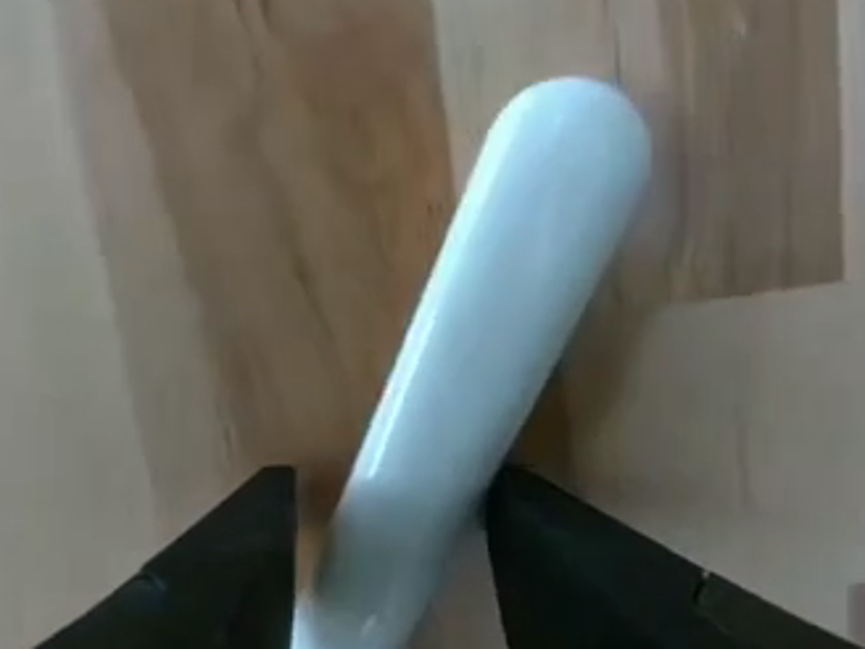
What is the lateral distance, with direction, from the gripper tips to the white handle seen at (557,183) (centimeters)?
1.6 cm right
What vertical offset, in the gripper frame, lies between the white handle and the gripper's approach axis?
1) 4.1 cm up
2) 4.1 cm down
1)
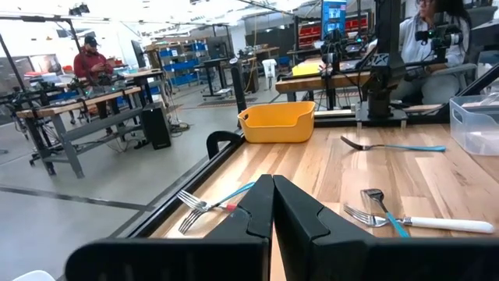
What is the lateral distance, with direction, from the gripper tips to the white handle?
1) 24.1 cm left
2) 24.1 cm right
2)
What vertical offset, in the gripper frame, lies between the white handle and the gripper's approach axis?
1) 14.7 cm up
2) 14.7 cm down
2)
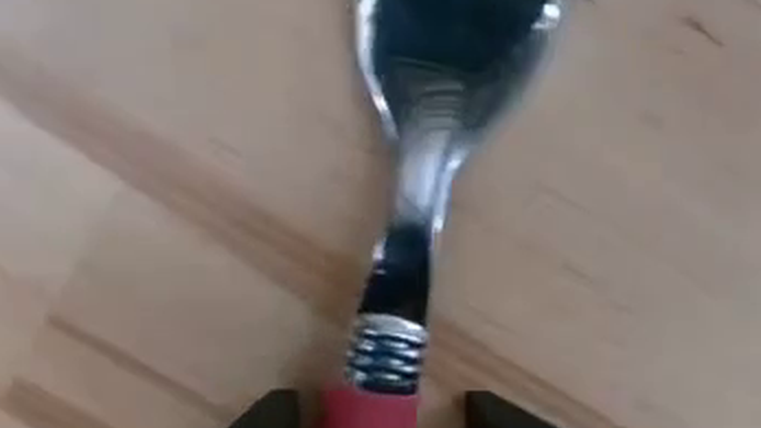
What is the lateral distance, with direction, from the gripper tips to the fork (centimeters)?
0.6 cm right
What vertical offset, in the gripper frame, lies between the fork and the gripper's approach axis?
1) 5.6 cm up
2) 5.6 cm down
1)
